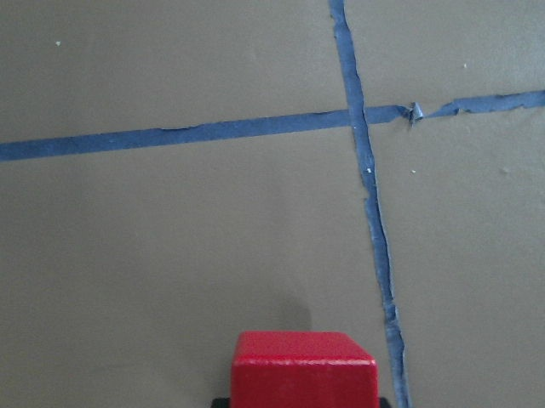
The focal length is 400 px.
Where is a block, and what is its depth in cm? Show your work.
Pixel: (281, 369)
Edge pixels: (232, 369), (376, 369)
Apparent size = 376 - 232 = 144 px
Real size ~ 5.1 cm
Depth = focal length * real size / apparent size = 400 * 5.1 / 144 = 14.2 cm
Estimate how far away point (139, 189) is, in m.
0.208
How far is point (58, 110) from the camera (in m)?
0.212
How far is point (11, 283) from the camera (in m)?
0.195
